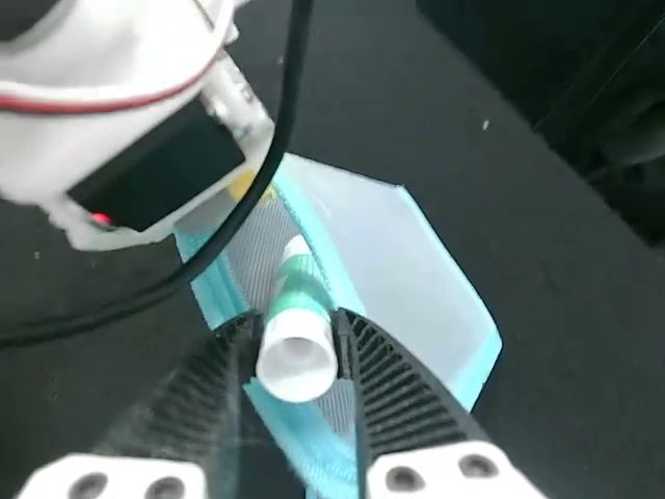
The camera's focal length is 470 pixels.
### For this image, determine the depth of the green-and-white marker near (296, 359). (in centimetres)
roughly 11.6 cm

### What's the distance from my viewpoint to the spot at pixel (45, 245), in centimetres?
roughly 24.8 cm

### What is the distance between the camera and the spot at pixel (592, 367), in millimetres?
roughly 321 mm

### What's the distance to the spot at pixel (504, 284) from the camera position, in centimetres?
roughly 32.9 cm

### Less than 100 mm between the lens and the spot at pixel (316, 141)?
no

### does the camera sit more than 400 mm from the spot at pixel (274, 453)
no

